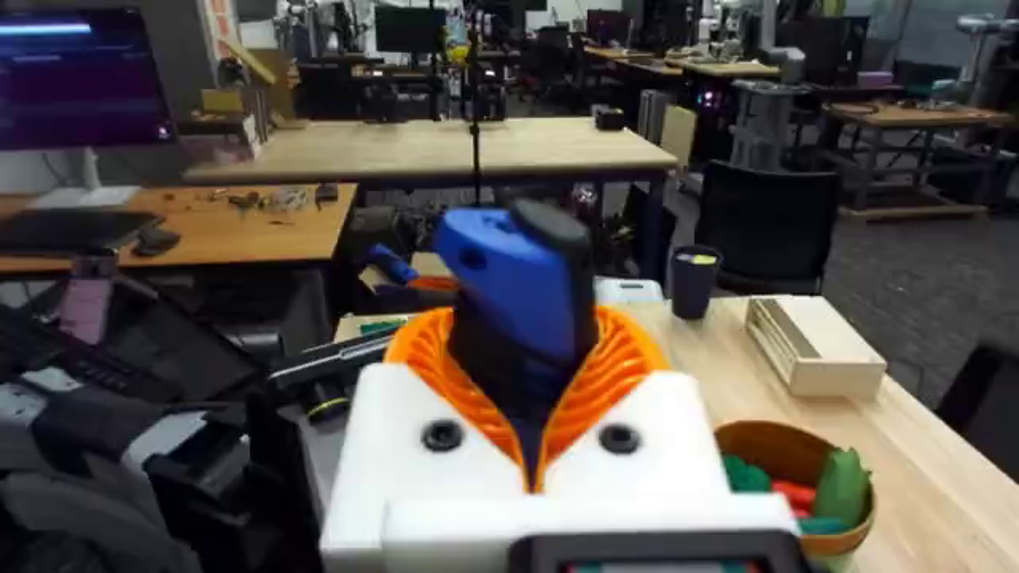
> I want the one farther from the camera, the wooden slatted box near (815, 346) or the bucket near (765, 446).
The wooden slatted box
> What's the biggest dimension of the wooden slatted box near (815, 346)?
19.9 centimeters
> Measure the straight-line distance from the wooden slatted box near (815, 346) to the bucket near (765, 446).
26.4 centimeters
